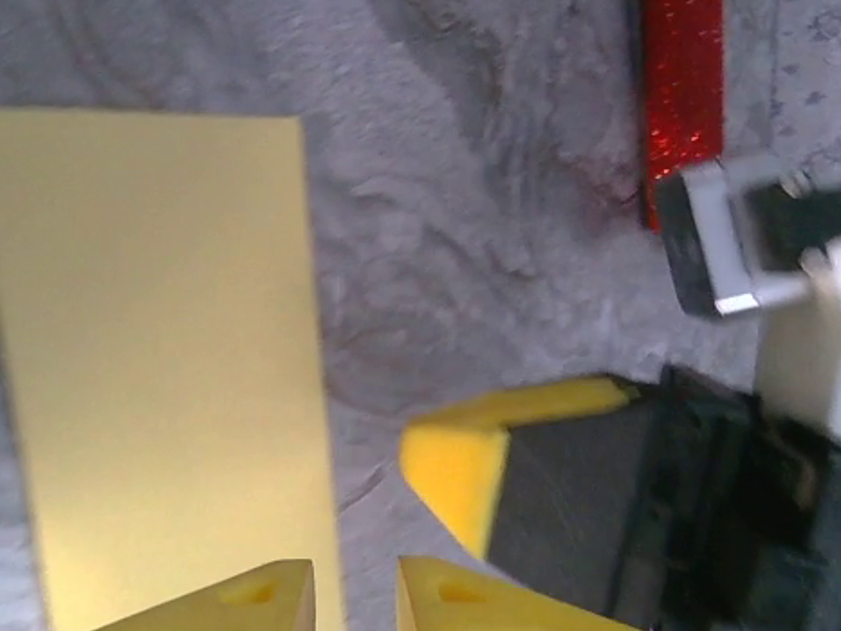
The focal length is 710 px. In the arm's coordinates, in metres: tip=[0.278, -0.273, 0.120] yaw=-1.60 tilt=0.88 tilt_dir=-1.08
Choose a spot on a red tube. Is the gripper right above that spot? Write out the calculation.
Red tube: pixel (681, 42)
Going straight down, the gripper lands at: (29, 461)
Gap right in the image ≈ 0.315 m
Gap up in the image ≈ 0.164 m
Image right, in the arm's axes = (cos(yaw), sin(yaw)) = (cos(-1.60), sin(-1.60)) = (-0.029, -1.000)
Image up, in the arm's axes = (-sin(yaw), cos(yaw)) = (1.000, -0.029)
Move = gap right × image right + gap up × image up = 0.315 × (-0.029, -1.000) + 0.164 × (1.000, -0.029) = (0.155, -0.320) m
New position = tip + move = (0.278, -0.273) + (0.155, -0.320) = (0.433, -0.593) m
Distance to move = √(0.155² + (-0.320)²) = 0.356 m
Lined up (within 0.02 m)? 0.356 ≥ 0.02, so no
